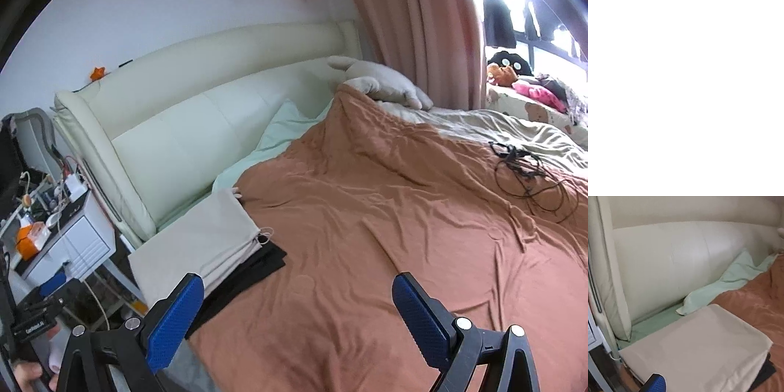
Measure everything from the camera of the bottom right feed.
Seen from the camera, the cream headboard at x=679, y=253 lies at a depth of 79.5 cm.
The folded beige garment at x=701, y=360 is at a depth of 38.9 cm.
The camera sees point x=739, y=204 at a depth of 105.4 cm.
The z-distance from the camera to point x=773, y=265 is 96.8 cm.
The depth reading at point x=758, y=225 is 125.5 cm.
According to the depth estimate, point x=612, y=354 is 63.6 cm from the camera.
